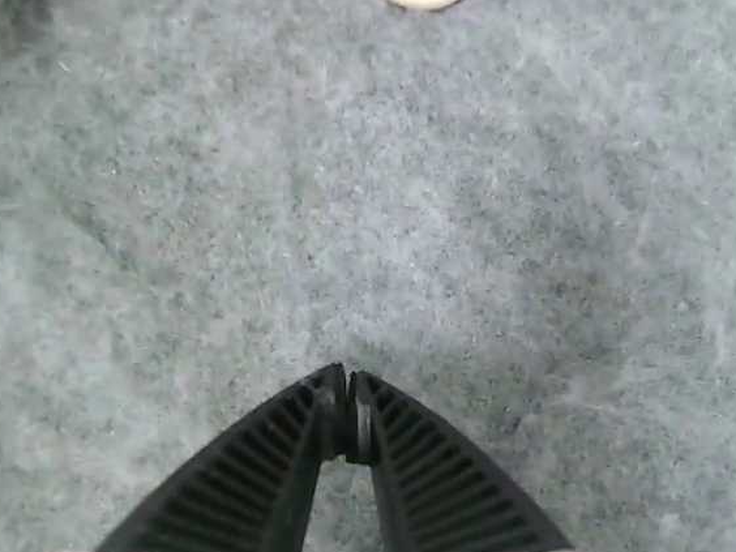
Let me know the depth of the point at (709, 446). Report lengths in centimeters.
Approx. 16.7 centimeters.
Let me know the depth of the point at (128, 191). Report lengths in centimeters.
Approx. 14.7 centimeters.
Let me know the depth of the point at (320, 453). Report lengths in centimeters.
Approx. 11.5 centimeters.
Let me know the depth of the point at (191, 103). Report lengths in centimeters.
Approx. 15.3 centimeters.
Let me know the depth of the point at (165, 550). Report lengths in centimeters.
Approx. 7.9 centimeters.
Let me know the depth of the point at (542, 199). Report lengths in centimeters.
Approx. 17.0 centimeters.
